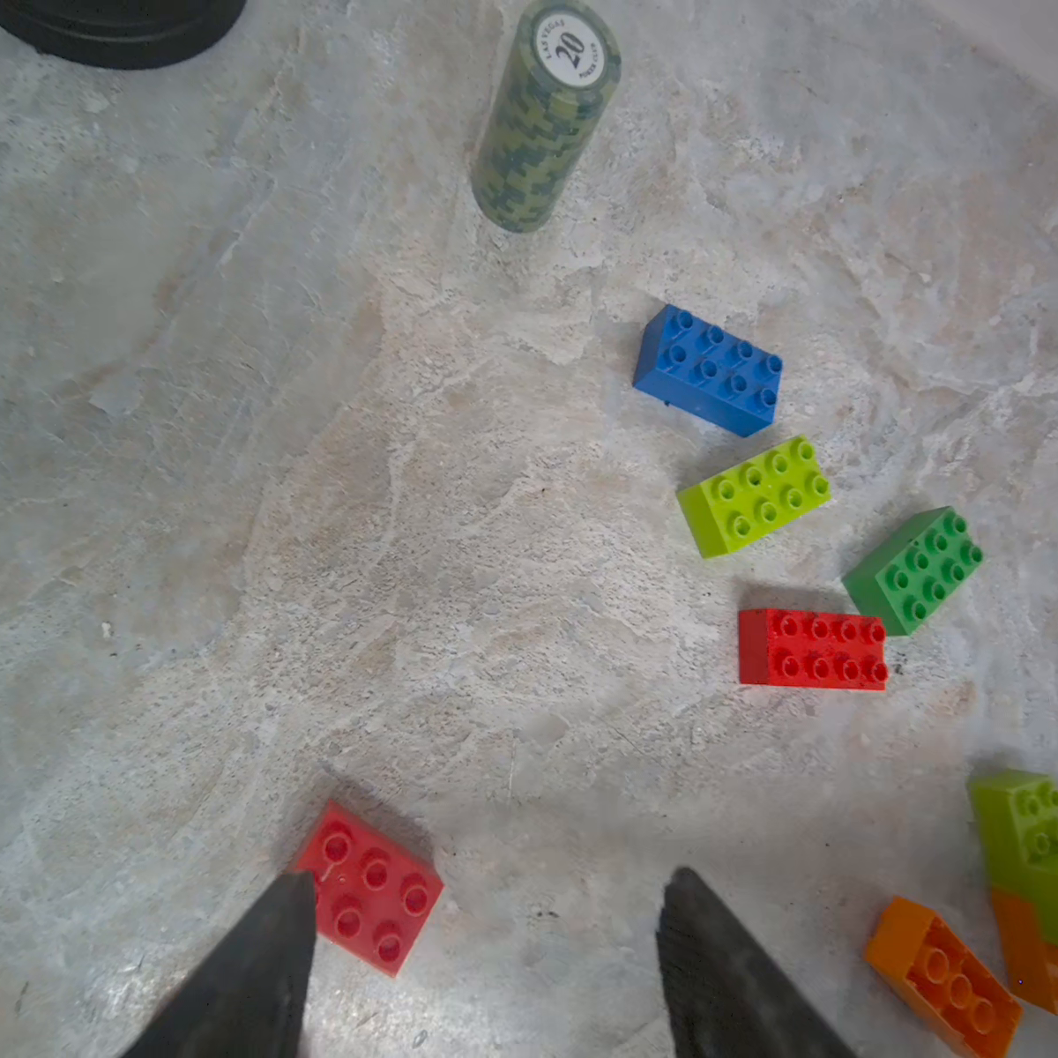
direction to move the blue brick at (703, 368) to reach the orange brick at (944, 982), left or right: right
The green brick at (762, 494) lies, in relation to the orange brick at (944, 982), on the left side of it in the image.
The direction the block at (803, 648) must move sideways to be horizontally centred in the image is left.
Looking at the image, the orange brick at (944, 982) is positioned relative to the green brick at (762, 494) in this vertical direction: down.
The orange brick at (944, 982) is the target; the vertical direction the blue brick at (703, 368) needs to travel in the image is down.
